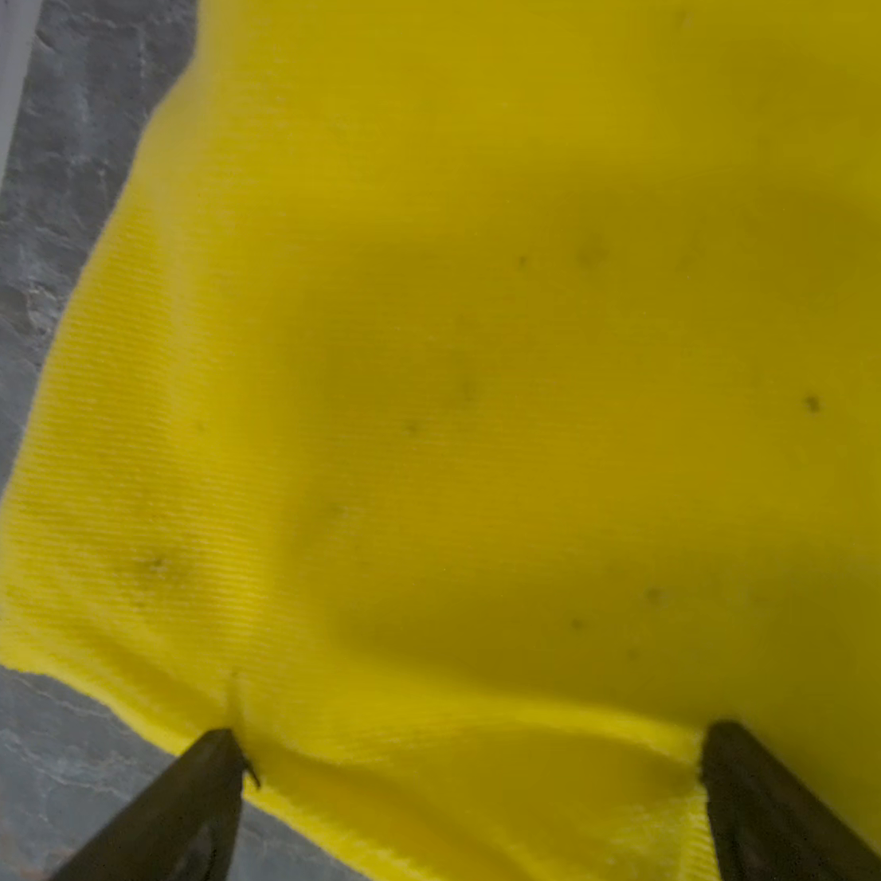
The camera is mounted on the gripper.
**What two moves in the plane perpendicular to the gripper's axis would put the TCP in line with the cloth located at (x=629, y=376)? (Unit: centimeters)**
Move 2.8 cm to the right and 5.9 cm up.

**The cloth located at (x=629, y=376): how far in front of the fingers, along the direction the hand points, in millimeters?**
22 mm from the fingertips.

